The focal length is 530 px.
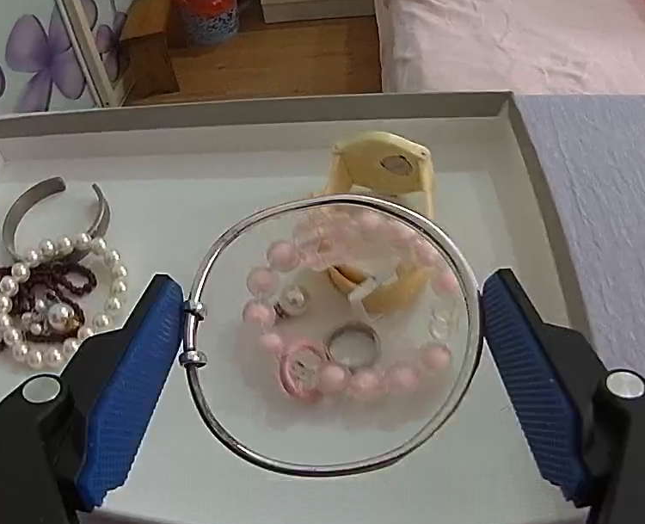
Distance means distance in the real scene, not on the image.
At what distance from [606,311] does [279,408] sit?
14.2 centimetres

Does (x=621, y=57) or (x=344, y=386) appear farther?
(x=621, y=57)

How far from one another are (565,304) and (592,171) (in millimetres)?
108

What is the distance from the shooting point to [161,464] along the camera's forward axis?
0.624 ft

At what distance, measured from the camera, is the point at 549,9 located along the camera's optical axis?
922 millimetres

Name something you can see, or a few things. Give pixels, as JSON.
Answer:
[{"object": "silver bangle", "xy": [336, 335]}]

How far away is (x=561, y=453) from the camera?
0.249ft

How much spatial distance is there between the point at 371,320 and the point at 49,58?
1412 mm

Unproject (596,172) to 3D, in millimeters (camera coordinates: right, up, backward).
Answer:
(147, 42, -256)

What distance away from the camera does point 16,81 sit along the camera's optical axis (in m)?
1.13

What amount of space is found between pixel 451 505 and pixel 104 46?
1688mm

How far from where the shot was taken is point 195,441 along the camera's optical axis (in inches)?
7.69

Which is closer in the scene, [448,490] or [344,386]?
[448,490]

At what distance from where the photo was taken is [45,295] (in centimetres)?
23.5

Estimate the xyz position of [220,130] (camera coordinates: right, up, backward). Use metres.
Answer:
(-0.056, 0.071, -0.282)

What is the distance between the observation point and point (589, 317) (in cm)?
17.1

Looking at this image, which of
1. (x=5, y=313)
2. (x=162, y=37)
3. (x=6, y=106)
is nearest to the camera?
(x=5, y=313)

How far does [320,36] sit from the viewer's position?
1740 millimetres
